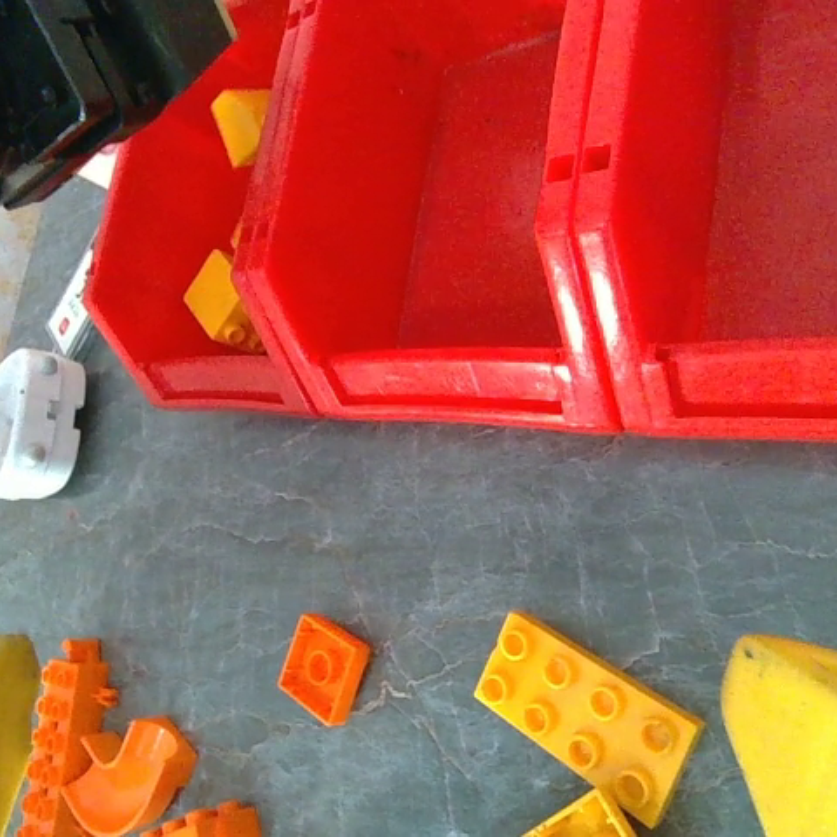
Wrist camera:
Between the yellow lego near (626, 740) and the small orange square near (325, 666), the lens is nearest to the yellow lego.
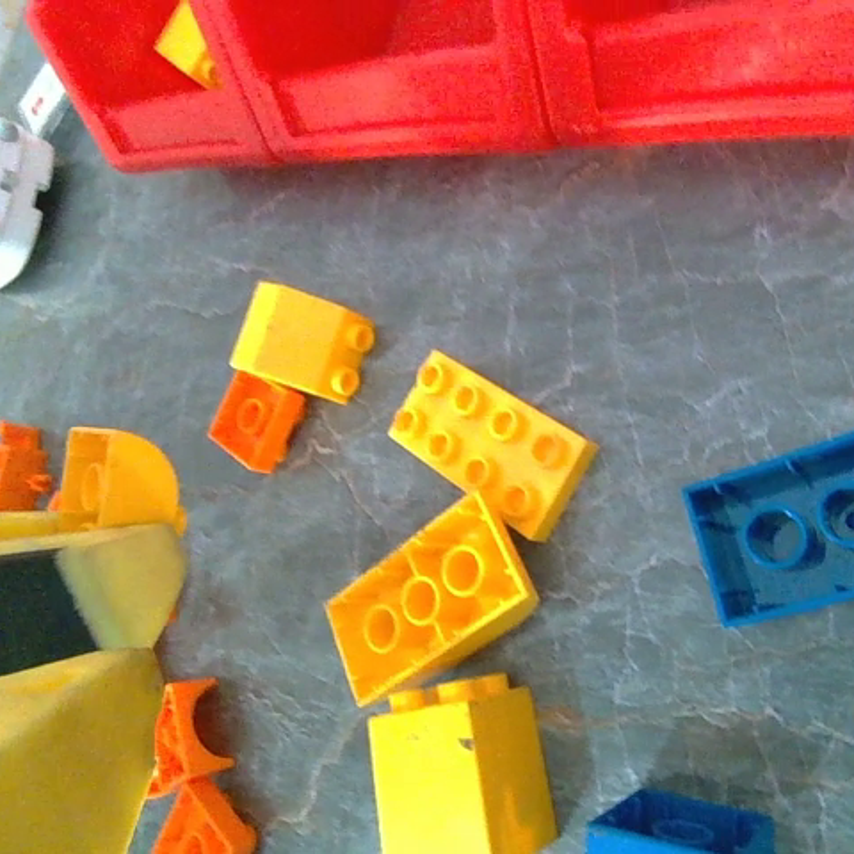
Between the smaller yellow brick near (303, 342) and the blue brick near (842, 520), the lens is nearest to the blue brick.
